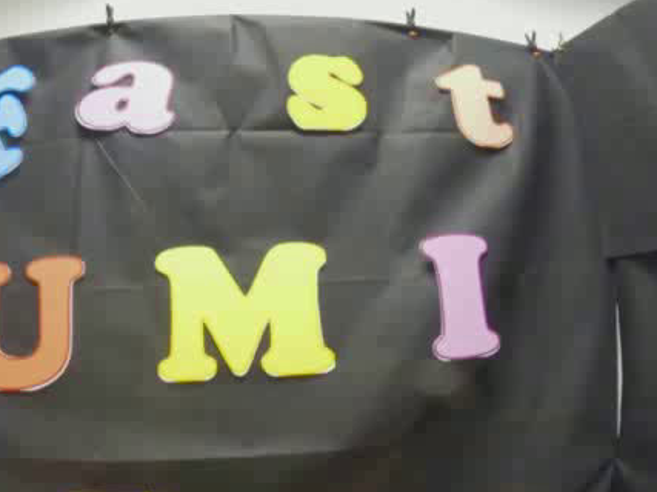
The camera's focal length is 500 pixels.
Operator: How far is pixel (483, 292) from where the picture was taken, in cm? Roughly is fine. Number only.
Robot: 104
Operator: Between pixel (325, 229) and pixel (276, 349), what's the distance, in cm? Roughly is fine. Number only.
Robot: 30
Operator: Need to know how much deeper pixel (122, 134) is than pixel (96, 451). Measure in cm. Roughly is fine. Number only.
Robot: 19
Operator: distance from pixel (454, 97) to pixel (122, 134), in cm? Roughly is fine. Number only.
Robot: 79
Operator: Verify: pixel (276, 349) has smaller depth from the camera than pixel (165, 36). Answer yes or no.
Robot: Yes
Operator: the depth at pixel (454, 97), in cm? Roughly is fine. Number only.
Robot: 117
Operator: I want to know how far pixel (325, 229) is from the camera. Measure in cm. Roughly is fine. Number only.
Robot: 103
